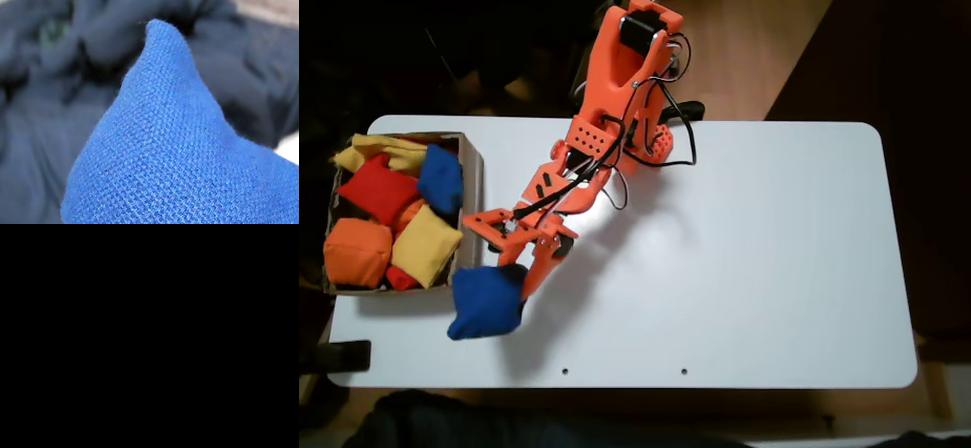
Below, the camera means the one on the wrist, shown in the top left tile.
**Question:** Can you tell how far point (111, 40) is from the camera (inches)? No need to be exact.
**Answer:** 17 in

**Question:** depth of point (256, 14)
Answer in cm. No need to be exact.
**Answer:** 70 cm

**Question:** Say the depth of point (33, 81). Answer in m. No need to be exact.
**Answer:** 0.48 m

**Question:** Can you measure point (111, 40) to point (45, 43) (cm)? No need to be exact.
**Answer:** 28 cm

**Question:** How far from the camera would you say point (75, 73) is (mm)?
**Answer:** 495 mm

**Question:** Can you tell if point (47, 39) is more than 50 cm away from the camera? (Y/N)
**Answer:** Y

